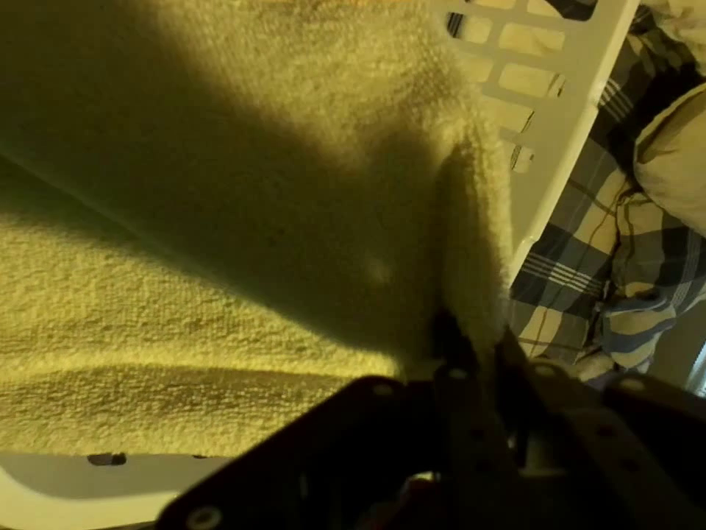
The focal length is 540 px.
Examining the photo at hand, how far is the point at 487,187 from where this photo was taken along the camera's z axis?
0.147 metres

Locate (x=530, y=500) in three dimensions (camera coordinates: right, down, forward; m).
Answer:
(0.025, 0.034, 0.075)

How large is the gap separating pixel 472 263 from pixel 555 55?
0.389 m

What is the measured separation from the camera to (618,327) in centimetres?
113.2

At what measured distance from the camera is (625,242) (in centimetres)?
105.7

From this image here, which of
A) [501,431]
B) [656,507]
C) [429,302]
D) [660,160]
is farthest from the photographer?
[660,160]

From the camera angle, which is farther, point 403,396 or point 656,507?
point 403,396

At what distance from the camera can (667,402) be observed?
0.108 meters

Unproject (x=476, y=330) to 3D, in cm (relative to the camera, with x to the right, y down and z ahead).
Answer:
(3.4, 1.8, 14.5)

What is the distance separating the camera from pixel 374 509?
0.113 meters

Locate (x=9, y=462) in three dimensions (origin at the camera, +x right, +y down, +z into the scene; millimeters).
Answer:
(-164, 94, 266)

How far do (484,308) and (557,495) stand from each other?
0.223ft

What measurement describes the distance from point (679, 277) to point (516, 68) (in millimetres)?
756

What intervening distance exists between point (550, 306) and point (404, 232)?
37.70 inches

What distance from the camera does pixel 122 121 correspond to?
0.535 feet

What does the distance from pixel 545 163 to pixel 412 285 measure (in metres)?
0.347

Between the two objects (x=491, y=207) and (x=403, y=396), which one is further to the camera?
(x=491, y=207)

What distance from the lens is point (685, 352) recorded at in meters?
1.398

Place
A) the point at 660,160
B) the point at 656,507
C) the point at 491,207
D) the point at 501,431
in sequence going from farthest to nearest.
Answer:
the point at 660,160 → the point at 491,207 → the point at 501,431 → the point at 656,507

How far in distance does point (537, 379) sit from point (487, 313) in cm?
3.2

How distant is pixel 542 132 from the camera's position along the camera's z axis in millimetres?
473

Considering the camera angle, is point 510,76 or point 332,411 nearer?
point 332,411

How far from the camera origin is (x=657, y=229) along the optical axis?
1011 millimetres
